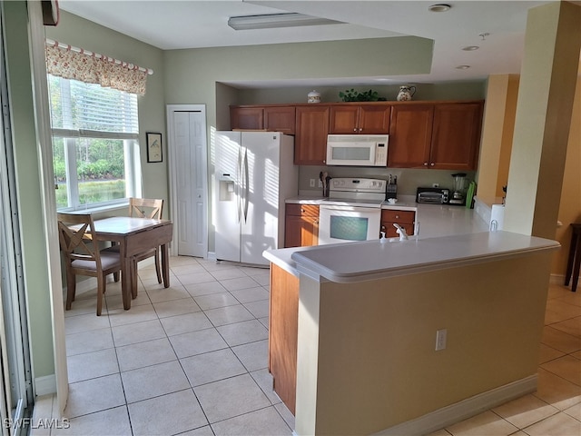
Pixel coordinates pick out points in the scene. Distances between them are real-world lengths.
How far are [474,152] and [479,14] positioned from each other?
97.0 inches

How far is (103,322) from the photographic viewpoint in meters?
3.29

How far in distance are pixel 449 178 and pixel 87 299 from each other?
14.2 feet

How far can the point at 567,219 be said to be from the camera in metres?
4.38

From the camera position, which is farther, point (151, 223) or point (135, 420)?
point (151, 223)

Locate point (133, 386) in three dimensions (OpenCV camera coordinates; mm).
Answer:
(-978, 1051, 2424)

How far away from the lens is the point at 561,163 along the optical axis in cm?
233

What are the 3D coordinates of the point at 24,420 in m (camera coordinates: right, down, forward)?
(-1.41, 1.07, 2.05)

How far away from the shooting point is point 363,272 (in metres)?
1.61

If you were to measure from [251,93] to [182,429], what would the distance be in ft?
14.3

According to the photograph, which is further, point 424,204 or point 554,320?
point 424,204

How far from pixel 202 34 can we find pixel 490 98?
3.15m

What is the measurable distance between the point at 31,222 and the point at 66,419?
1.08 m

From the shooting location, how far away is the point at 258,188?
474 cm

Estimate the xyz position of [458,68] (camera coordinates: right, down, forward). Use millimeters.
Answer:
(1666, -1477, 3840)

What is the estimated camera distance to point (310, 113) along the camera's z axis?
4.87 metres

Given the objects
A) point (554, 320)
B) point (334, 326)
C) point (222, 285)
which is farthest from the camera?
point (222, 285)

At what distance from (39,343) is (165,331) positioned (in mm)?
1040

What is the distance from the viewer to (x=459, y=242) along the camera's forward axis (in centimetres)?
221

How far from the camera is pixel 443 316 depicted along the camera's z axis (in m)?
2.00

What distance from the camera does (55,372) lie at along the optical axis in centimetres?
218

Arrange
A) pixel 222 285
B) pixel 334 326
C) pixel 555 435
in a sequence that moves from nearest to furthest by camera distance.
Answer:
1. pixel 334 326
2. pixel 555 435
3. pixel 222 285

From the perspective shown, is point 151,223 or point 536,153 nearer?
point 536,153
